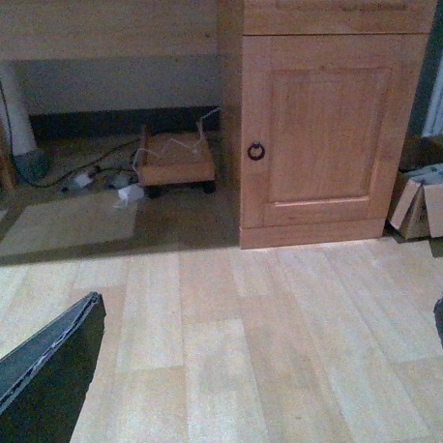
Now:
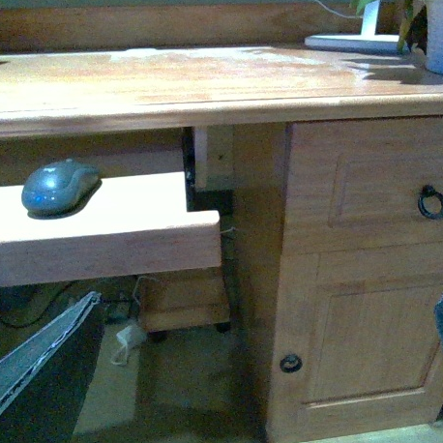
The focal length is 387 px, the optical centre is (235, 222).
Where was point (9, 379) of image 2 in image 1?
on the gripper
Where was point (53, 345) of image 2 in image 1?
on the gripper
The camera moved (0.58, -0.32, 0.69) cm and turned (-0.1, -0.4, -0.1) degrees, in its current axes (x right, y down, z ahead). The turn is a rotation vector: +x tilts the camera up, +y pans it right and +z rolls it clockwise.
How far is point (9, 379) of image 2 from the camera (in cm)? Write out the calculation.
In image 1: it moves with the camera, so can't triangulate
Depth ≈ 6.9 cm
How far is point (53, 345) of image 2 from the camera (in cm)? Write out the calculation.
In image 1: it moves with the camera, so can't triangulate
Depth ≈ 7.8 cm
